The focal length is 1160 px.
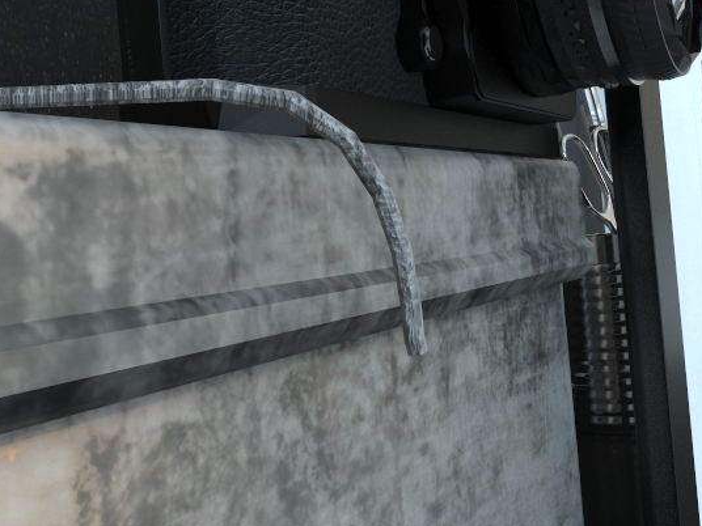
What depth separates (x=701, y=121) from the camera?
0.33 meters

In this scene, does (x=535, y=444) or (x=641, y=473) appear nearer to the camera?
(x=535, y=444)

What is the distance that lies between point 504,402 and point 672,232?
86 millimetres

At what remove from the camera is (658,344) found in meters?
0.25

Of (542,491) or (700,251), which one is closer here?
(542,491)

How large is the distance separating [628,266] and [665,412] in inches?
1.3

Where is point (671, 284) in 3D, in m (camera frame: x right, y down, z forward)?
(0.07, 0.01, 0.26)

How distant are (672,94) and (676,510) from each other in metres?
0.11

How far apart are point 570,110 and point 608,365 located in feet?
1.75

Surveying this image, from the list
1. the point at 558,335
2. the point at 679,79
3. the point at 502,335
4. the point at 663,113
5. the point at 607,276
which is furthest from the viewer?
the point at 607,276

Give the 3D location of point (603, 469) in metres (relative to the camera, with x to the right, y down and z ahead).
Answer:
(0.14, 0.11, 0.64)

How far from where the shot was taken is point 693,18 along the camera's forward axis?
205mm

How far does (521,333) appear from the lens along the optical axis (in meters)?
0.21

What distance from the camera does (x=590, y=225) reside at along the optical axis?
1.66 m

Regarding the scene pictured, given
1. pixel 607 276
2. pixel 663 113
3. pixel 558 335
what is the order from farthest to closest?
pixel 607 276 → pixel 663 113 → pixel 558 335

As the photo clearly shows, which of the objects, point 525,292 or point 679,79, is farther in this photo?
point 679,79

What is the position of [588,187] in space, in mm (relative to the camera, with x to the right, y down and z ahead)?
(346, -109, 1662)

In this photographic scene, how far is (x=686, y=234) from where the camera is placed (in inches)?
11.5

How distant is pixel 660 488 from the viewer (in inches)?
9.8

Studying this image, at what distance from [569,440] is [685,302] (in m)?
0.07

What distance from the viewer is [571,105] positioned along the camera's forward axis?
0.73ft

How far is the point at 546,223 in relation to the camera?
0.21 meters
